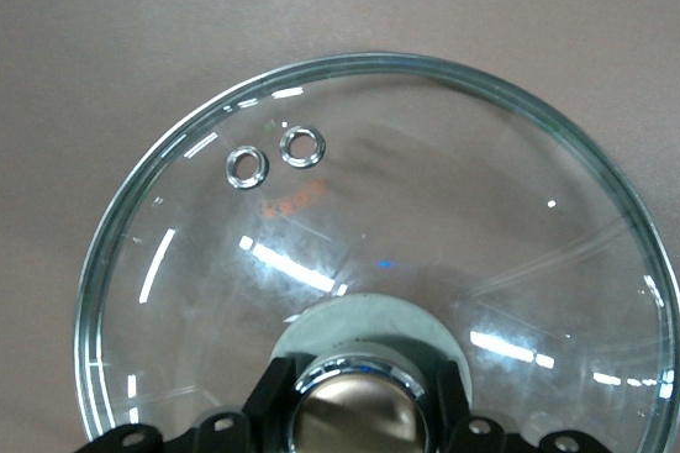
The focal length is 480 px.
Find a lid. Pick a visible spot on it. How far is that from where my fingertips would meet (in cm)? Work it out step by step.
Where the fingertips would meet: pixel (363, 402), depth ≈ 16.4 cm
Lid: pixel (378, 179), depth ≈ 20.4 cm
Forward = object depth − fingertip depth = 20.4 − 16.4 = 4.0 cm
Right of the fingertips ≈ 0.4 cm
Down from the fingertips ≈ -8.0 cm
Distance = √(forward² + right² + down²) = √(4.0² + 0.4² + (-8.0)²) = 9.0 cm
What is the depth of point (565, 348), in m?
0.214
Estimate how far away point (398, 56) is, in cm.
20.1
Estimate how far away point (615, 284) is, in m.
0.209
